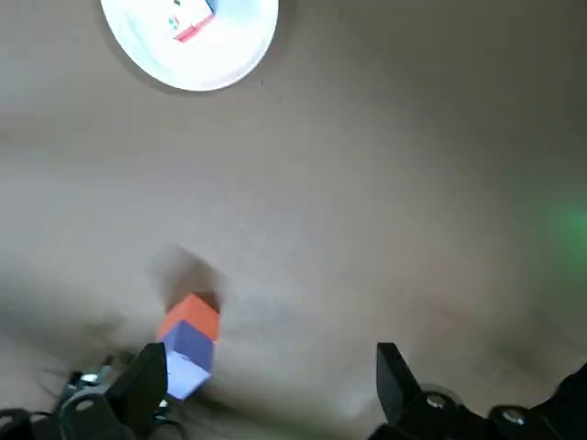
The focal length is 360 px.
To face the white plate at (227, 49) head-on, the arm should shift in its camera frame up.
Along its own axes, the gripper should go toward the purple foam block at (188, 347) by 126 mm left and 138 mm down.
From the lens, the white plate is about 401 mm away.
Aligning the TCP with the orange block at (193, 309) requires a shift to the left.
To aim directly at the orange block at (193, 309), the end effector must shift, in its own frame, down.
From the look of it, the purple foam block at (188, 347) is 446 mm from the camera.
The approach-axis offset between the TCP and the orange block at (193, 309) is 336 mm.
